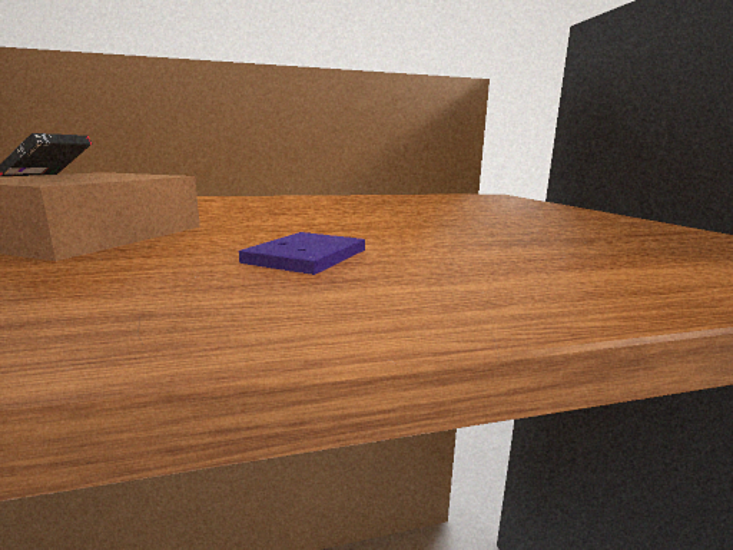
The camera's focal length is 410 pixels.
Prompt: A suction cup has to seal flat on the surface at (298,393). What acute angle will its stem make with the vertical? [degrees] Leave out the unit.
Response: 89

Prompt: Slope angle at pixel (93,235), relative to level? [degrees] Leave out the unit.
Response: 90

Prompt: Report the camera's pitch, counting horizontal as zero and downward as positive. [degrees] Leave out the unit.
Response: 17

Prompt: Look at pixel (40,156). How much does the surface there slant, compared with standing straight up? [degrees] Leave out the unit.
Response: 61

